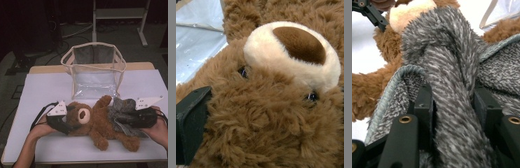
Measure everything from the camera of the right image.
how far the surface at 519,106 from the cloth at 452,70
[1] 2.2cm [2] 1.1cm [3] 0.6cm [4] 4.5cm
[4]
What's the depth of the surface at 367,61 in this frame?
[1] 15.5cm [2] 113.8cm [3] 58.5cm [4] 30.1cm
[4]
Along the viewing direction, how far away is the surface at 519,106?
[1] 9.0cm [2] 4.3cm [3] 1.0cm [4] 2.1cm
[1]
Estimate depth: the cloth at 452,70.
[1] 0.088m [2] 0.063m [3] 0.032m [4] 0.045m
[1]
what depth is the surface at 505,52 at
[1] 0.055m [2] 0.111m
[2]
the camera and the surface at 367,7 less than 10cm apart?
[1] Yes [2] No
[2]
